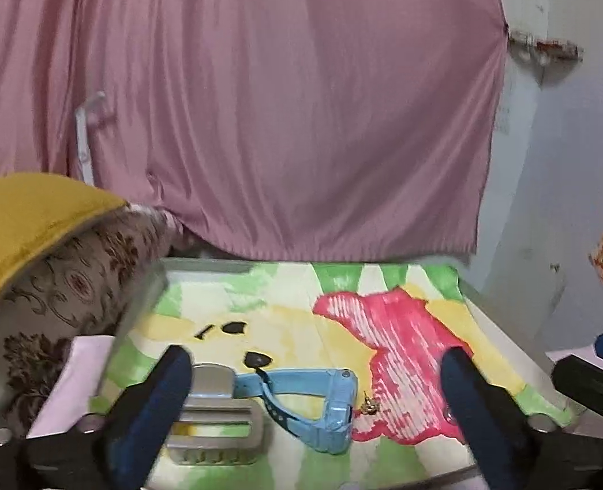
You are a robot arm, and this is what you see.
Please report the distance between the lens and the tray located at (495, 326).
0.325 meters

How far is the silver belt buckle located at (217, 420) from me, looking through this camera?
0.183 meters

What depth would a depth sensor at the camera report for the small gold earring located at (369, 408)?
0.230 meters

